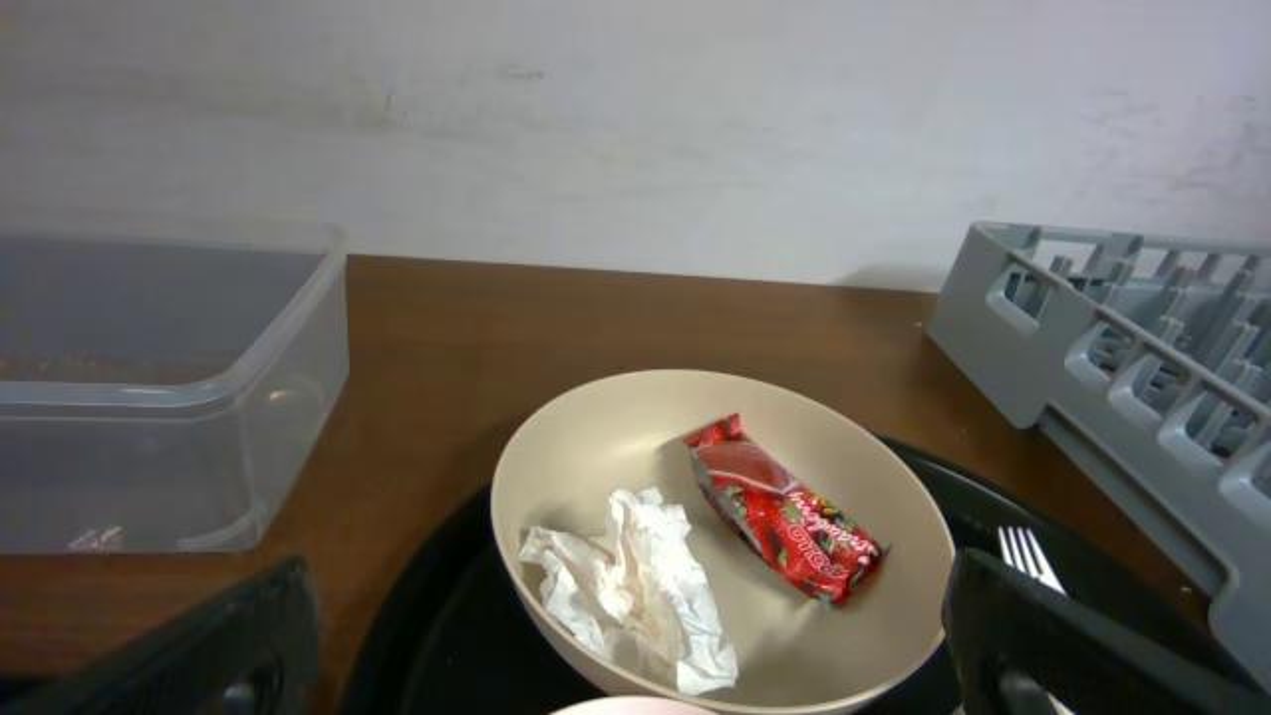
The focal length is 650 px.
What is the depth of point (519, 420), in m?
0.41
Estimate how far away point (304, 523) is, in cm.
31.4
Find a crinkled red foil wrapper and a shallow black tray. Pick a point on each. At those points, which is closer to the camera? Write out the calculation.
Crinkled red foil wrapper: pixel (809, 543), depth ≈ 29.7 cm
Shallow black tray: pixel (457, 656), depth ≈ 25.8 cm
Compare the depths: 25.8 < 29.7
Answer: shallow black tray
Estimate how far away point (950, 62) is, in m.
0.55
